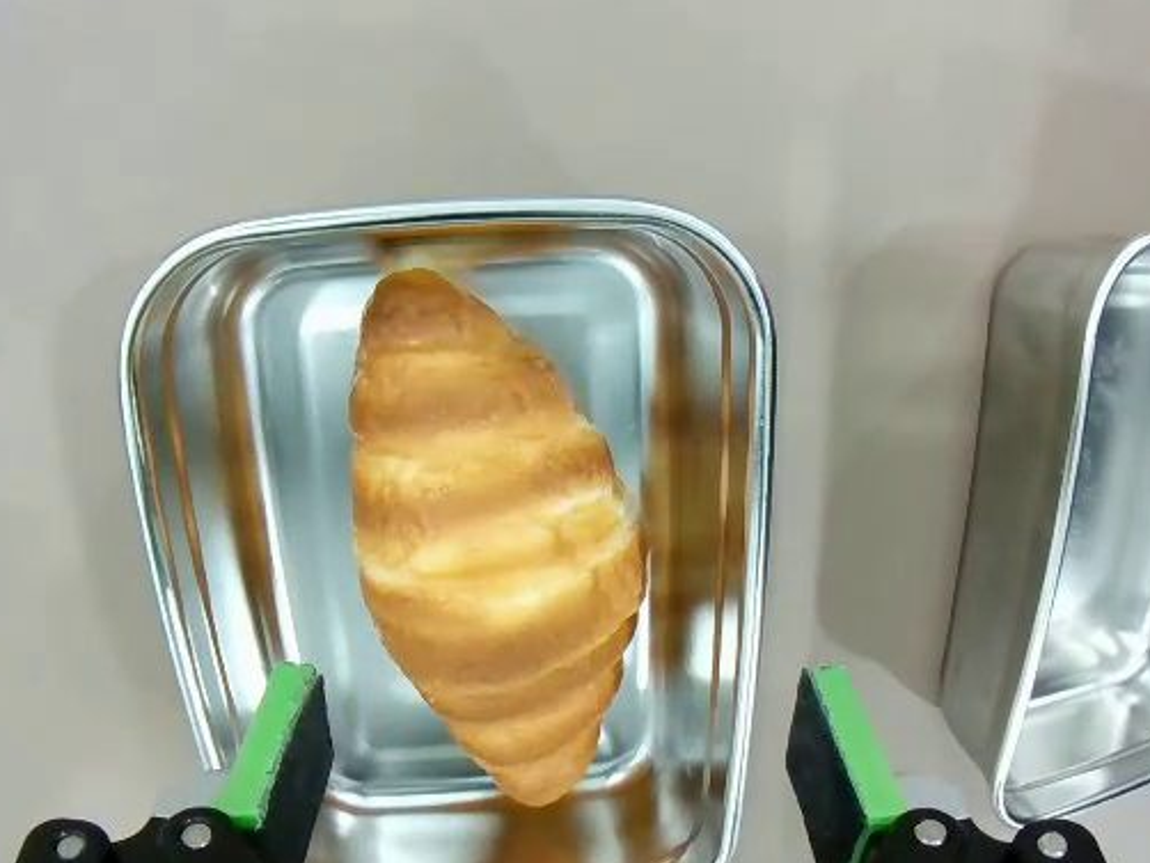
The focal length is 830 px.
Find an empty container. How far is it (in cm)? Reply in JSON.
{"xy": [1109, 573], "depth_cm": 26.0}
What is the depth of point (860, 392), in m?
0.224
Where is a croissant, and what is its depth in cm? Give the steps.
Position in the image: (495, 532)
Endpoints: (356, 542), (640, 531)
Span in pixels = √((640 − 356)² + (542 − 531)²) = 284 px
Real span ≈ 6.5 cm
Distance from the camera = focal length × real span ÷ span in pixels = 830 × 6.5 ÷ 284 = 19.0 cm
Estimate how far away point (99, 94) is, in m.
0.177
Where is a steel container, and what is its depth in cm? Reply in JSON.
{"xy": [156, 541], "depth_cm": 15.5}
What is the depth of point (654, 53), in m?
0.191
